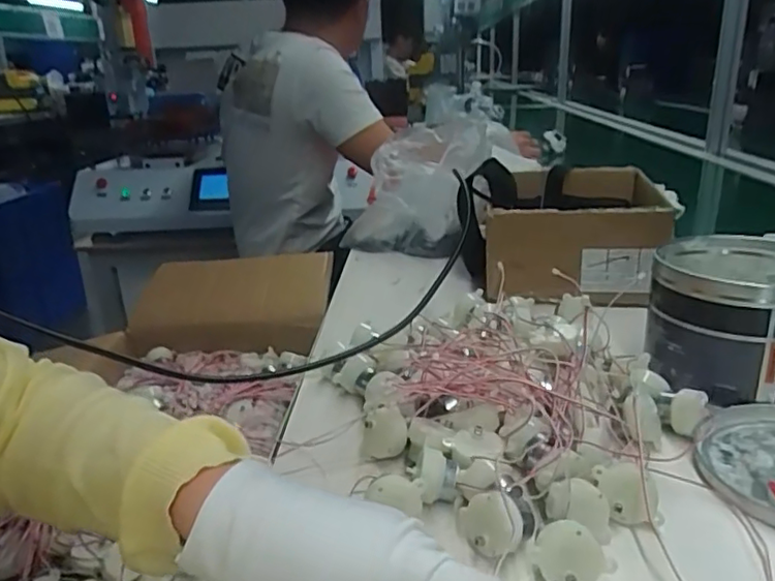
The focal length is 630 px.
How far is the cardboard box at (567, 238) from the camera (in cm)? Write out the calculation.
Opposite edges: (483, 235), (673, 235)
Physical size ≈ 22.0 cm
Apparent size = 673 − 483 = 190 px
Distance from the camera = focal length × physical size ÷ apparent size = 630 × 22.0 ÷ 190 = 72.9 cm
